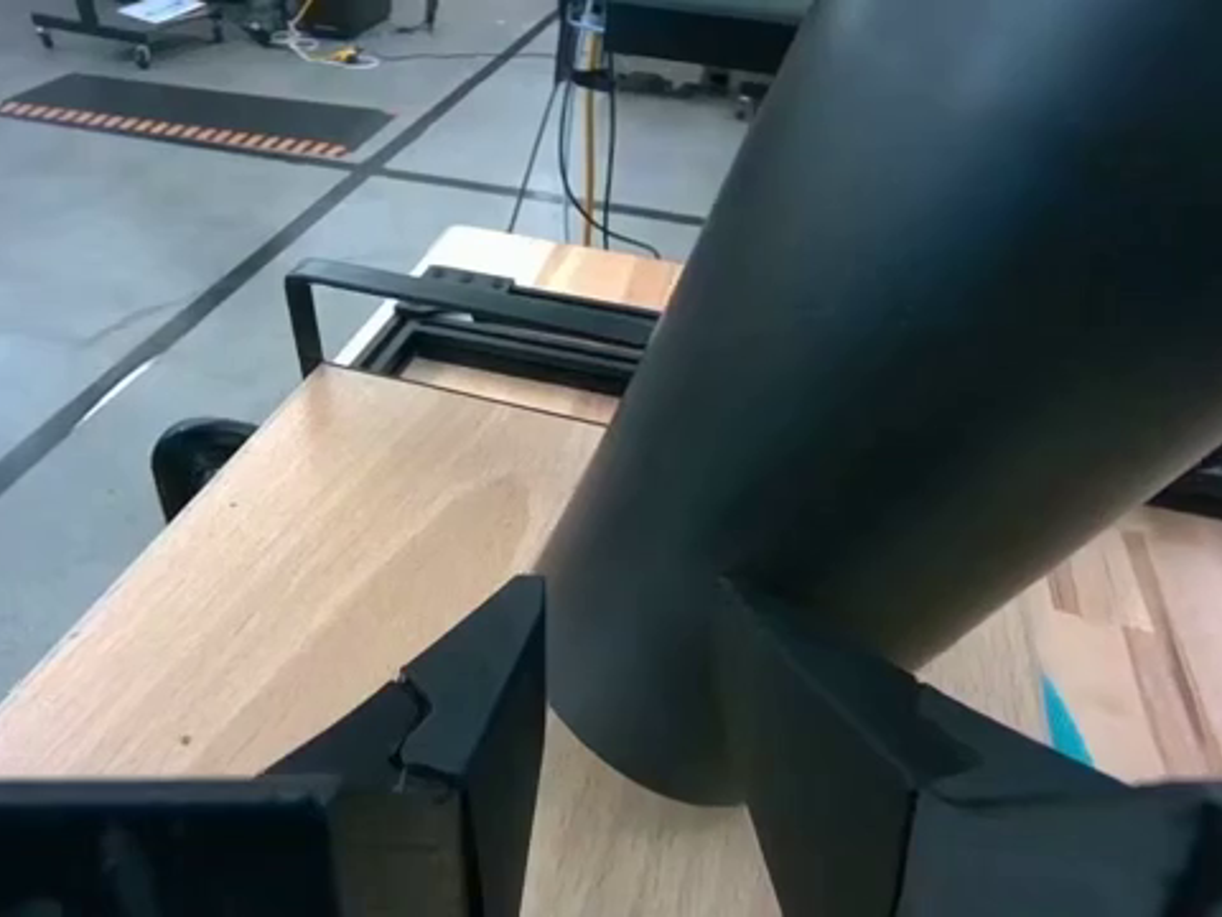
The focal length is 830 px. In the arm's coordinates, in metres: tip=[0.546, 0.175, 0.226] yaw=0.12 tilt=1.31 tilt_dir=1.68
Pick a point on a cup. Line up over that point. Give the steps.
Cup: pixel (933, 332)
Where the gripper would land: (610, 790)
Offset right in the picture ≈ 0.025 m
Offset up in the picture ≈ -0.006 m (as if seen from straight overhead; perspective puts the point's pixel above the landing spot)
Picture right, in the arm's axes = (cos(yaw), sin(yaw)) = (cos(0.12), sin(0.12)) = (0.993, 0.120)
Picture up, in the arm's axes = (-sin(yaw), cos(yaw)) = (-0.120, 0.993)
Move = offset right × picture right + offset up × picture up = 0.025 × (0.993, 0.120) + (-0.006) × (-0.120, 0.993) = (0.026, -0.003) m
New position = tip + move = (0.546, 0.175) + (0.026, -0.003) = (0.572, 0.172) m
Distance to move = √(0.026² + (-0.003)²) = 0.026 m
Already lined up (within 0.02 m)? 0.026 ≥ 0.02, so no
